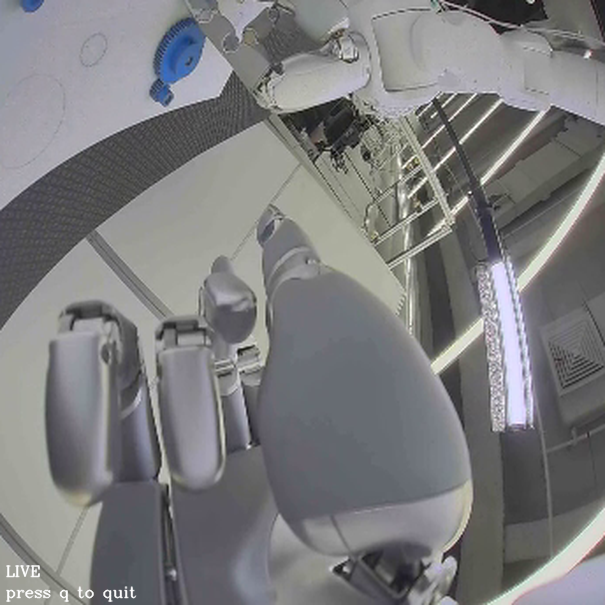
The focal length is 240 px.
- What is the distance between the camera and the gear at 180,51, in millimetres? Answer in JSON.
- {"answer_mm": 157}
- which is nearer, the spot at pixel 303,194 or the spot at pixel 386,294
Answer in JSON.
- {"answer": "spot at pixel 303,194"}
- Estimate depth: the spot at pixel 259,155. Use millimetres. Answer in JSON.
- {"answer_mm": 1040}
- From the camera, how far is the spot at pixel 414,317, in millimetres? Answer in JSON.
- {"answer_mm": 2286}
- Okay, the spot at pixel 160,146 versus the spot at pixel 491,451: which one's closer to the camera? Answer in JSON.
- {"answer": "spot at pixel 160,146"}
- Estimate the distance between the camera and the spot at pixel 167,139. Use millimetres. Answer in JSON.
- {"answer_mm": 289}
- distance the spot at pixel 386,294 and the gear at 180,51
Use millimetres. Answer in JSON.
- {"answer_mm": 1330}
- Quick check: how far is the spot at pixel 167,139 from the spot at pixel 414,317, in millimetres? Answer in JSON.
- {"answer_mm": 2431}
